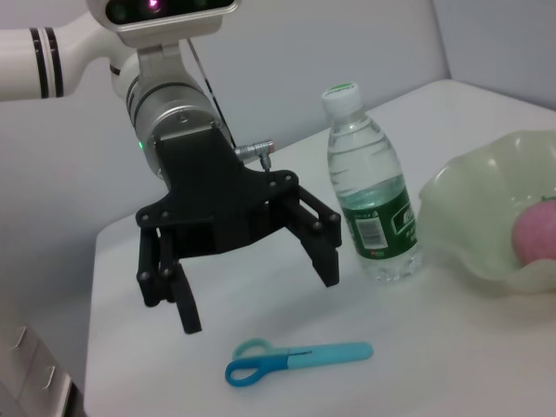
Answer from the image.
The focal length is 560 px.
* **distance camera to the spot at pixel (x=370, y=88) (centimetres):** 89
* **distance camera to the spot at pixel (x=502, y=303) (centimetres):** 44
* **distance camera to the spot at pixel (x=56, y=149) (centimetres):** 79
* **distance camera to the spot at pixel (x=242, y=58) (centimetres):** 83
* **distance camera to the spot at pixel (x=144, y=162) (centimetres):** 84
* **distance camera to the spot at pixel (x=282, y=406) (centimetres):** 42
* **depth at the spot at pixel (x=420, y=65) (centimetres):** 89
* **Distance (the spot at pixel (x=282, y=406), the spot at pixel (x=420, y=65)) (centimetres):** 63
